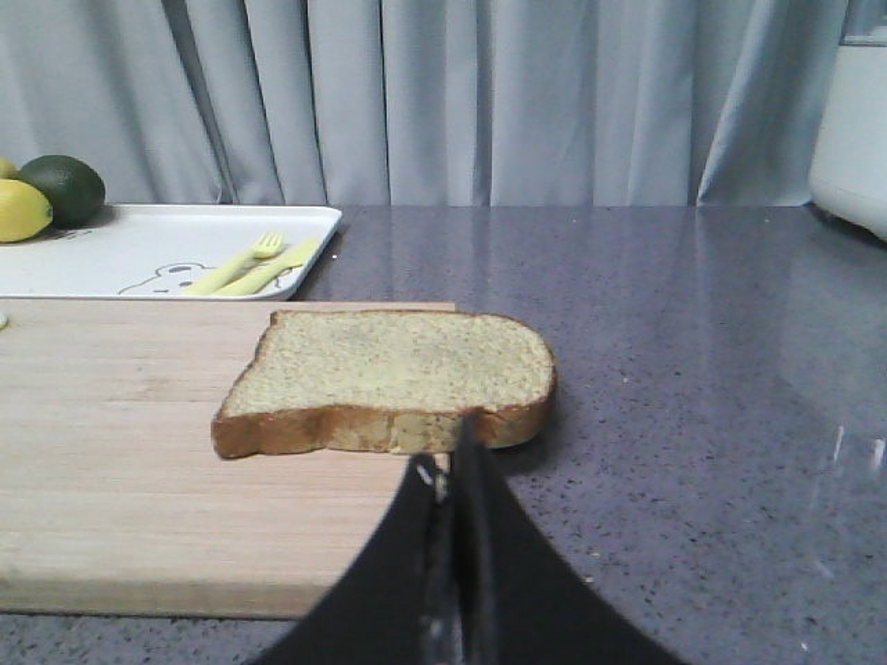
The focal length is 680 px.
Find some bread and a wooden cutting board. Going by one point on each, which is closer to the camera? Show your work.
Bread: pixel (377, 380), depth ≈ 29.9 cm
Wooden cutting board: pixel (128, 520), depth ≈ 23.9 cm
Compare the depths: 23.9 < 29.9
Answer: wooden cutting board
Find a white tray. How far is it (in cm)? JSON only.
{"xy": [140, 250], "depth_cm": 59.2}
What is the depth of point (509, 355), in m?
0.32
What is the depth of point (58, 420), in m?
0.30
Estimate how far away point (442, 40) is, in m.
0.72
